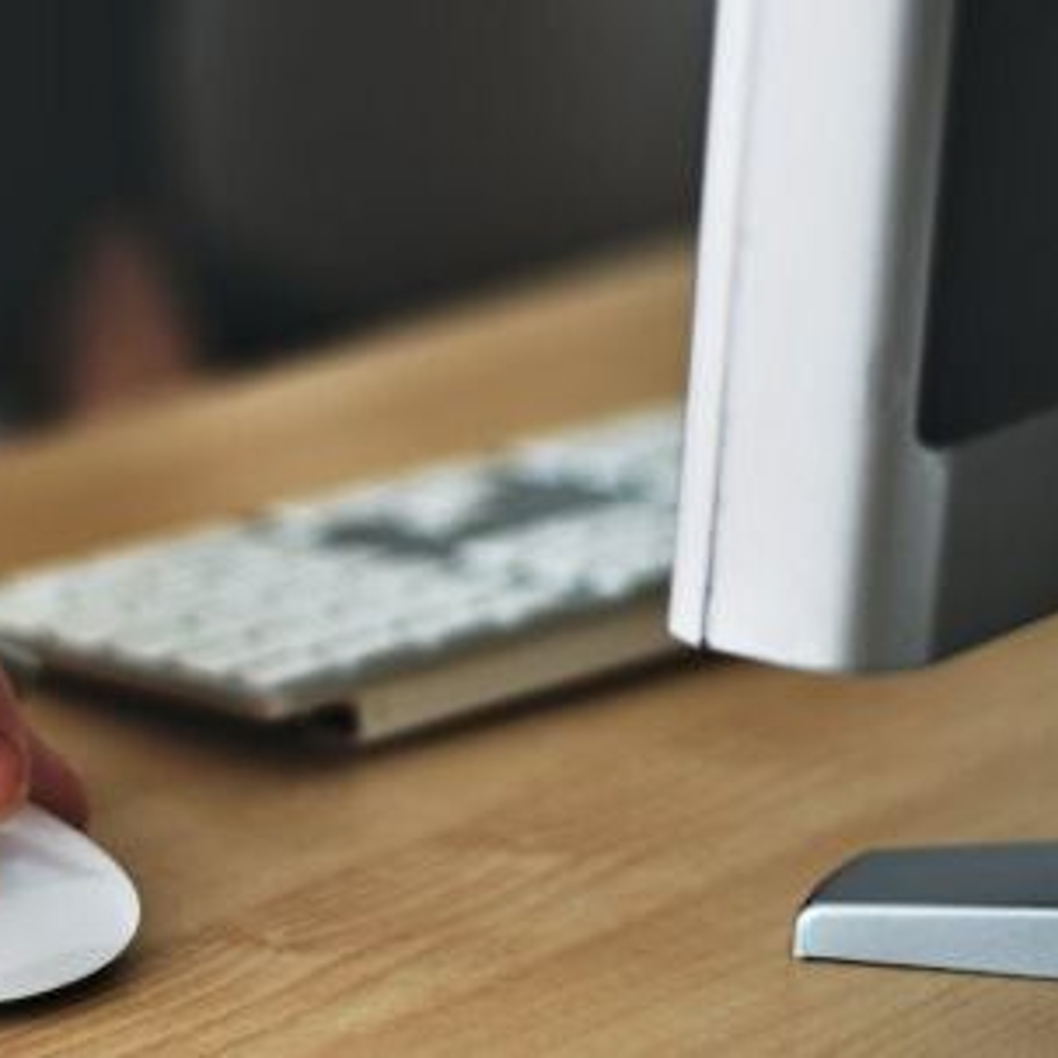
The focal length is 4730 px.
### What's the z-distance of the white keyboard at column 385, row 591 from the camera, in m? Round it.
That's 1.08 m.

